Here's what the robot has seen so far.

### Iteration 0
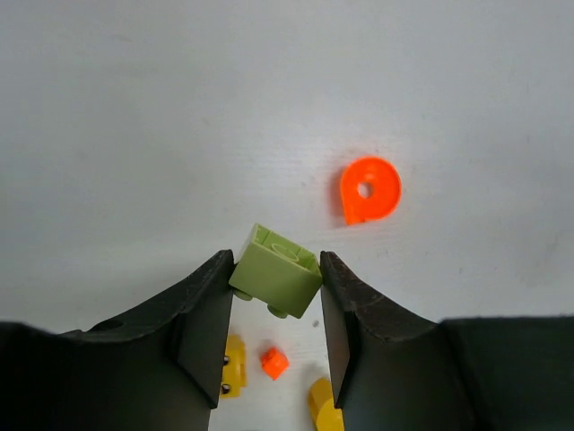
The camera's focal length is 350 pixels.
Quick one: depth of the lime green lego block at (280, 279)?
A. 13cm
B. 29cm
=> A

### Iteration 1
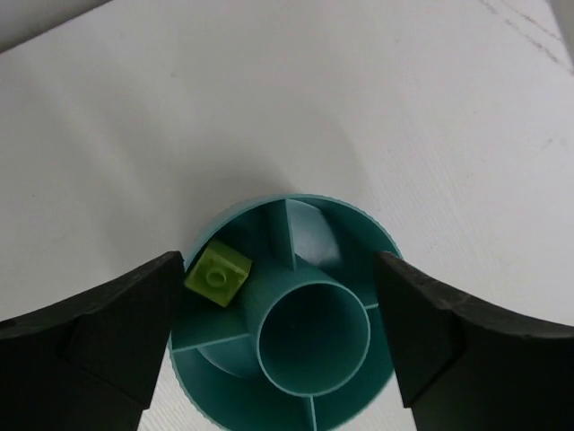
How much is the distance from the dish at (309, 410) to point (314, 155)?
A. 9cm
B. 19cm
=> B

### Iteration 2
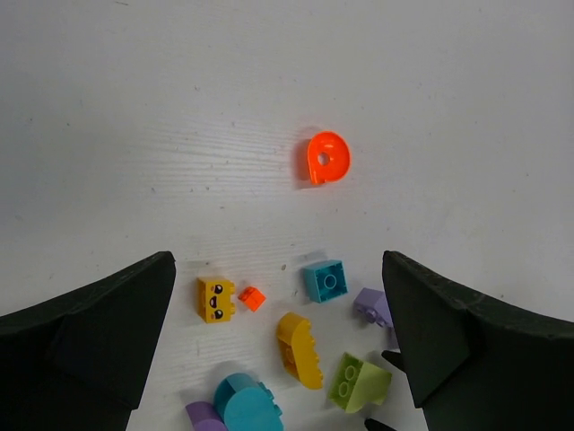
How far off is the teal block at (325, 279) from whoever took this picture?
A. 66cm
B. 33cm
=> B
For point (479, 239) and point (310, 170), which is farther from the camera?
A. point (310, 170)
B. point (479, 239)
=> B
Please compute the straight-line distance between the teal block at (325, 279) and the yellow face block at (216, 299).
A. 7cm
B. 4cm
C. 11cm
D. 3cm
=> C

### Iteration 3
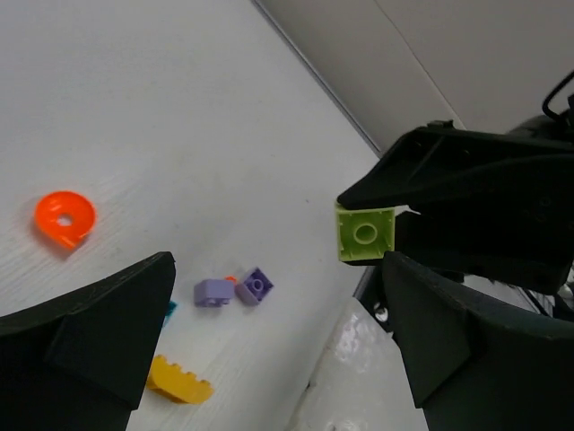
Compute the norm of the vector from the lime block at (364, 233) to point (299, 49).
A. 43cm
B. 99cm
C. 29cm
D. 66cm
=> D
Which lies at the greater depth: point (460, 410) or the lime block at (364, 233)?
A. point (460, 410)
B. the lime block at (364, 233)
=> B

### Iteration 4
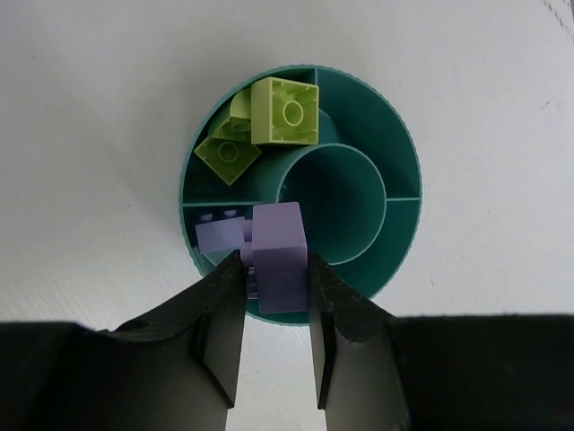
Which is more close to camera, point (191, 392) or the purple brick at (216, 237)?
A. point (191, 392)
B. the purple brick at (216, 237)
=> A
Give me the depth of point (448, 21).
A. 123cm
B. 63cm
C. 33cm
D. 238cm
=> C
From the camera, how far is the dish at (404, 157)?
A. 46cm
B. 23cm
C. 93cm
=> B

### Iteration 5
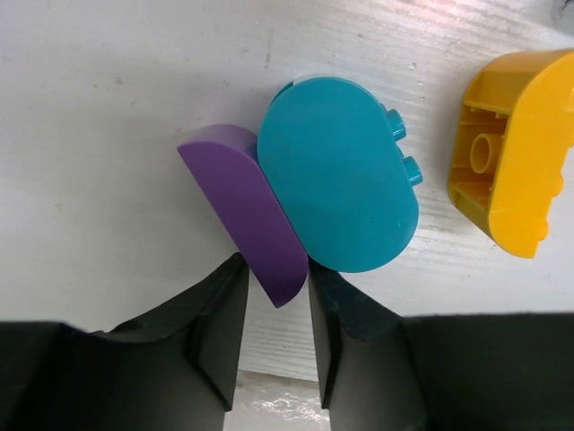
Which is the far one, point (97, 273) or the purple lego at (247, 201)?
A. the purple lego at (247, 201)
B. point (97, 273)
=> B
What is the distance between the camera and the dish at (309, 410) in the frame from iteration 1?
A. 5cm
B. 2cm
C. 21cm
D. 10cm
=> C
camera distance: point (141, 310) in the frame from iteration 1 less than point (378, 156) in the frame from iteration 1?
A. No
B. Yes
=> B
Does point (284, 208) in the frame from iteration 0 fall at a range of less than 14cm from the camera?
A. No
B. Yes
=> A
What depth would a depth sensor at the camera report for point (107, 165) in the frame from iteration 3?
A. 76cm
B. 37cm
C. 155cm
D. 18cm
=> B
